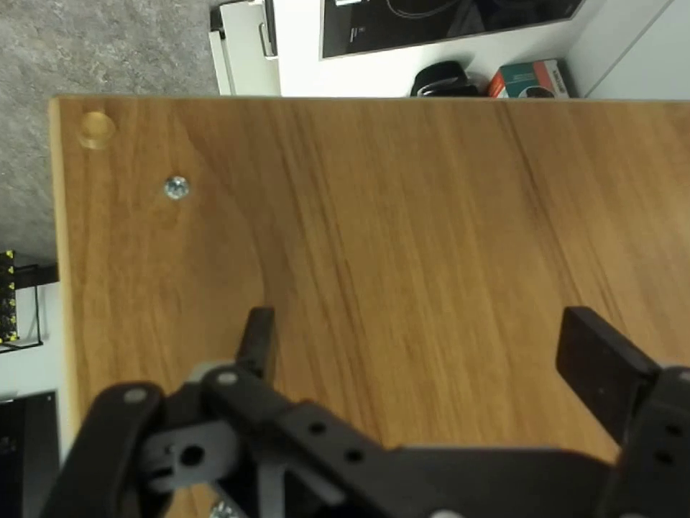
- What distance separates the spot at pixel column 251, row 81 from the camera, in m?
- approx. 1.89 metres
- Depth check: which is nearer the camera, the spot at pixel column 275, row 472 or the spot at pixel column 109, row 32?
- the spot at pixel column 275, row 472
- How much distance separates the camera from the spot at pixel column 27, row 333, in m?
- approx. 4.01 metres
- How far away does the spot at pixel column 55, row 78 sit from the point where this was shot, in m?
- approx. 2.14 metres
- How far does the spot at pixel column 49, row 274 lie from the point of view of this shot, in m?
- approx. 4.24 metres
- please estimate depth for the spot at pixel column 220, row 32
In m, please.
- approx. 2.01 metres
